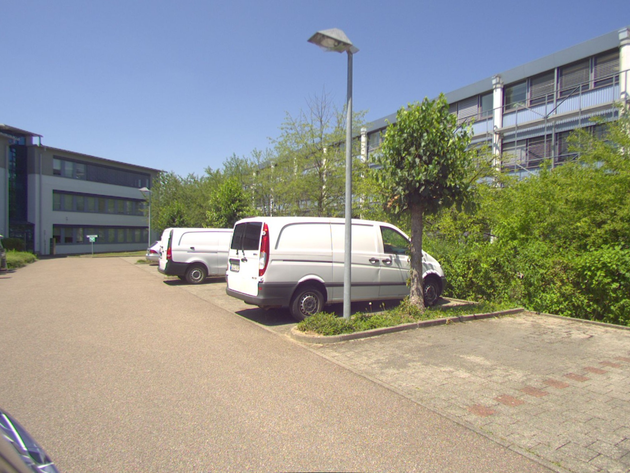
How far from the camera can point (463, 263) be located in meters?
9.39

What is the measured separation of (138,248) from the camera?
47974 millimetres

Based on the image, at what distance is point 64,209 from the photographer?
39.4 m

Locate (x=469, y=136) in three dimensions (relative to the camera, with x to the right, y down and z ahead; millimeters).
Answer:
(2775, -1727, 6930)

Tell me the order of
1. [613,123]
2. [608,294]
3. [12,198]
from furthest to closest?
[12,198] > [613,123] > [608,294]

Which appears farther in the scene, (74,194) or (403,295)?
(74,194)

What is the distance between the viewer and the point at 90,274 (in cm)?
1816

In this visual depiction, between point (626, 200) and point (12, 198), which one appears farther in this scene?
point (12, 198)

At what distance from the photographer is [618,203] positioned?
7.24 metres

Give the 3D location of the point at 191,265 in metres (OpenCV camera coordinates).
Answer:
(-4.19, 0.96, 13.47)

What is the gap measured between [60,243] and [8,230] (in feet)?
17.9

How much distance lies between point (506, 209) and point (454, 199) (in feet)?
14.2

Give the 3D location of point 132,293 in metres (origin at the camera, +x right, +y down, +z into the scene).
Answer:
(-5.24, 1.58, 11.45)

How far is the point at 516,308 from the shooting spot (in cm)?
785

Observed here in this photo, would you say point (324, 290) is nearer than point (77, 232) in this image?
Yes

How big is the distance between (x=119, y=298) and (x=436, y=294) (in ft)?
26.4

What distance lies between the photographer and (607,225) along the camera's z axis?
801 centimetres

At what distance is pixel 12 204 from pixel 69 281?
88.6 ft

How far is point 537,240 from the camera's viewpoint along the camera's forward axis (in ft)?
27.9

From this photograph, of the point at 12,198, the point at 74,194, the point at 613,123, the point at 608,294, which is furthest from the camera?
the point at 74,194

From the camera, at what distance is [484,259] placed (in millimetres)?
8968

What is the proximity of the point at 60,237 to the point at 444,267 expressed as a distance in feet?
133

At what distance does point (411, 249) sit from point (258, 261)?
353 cm
